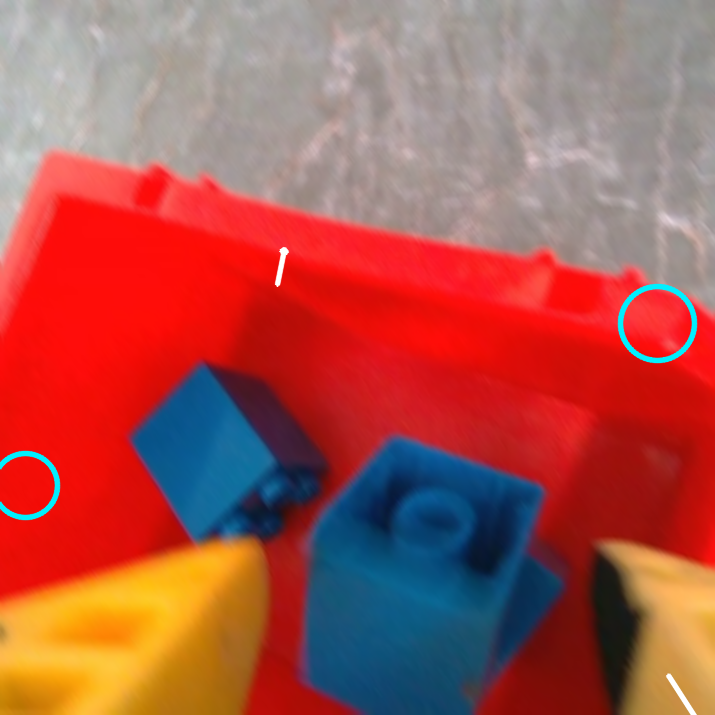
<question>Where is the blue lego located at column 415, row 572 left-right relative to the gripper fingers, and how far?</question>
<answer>0.1cm left.</answer>
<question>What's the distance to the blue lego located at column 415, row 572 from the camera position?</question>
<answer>9.8cm.</answer>
